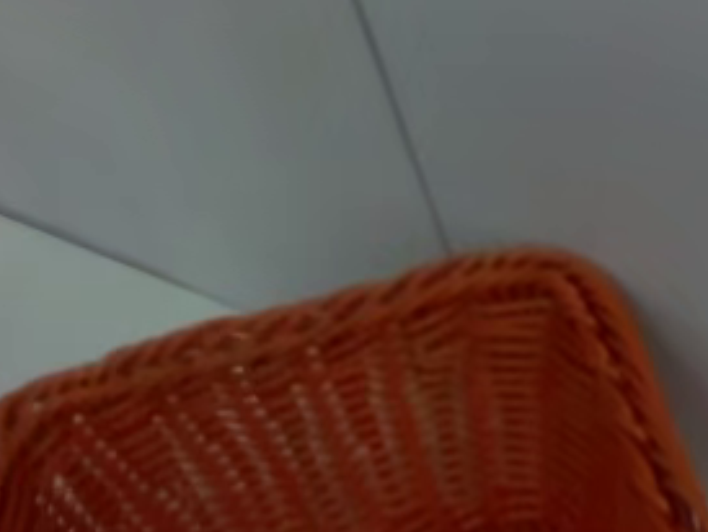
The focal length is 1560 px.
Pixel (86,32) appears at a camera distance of 530mm.
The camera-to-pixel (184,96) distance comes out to 514mm.
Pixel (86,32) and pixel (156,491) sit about 158mm from each other.
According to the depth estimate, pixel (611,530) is 413mm from the camera.
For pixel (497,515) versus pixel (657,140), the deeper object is pixel (497,515).
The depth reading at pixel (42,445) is 458mm.
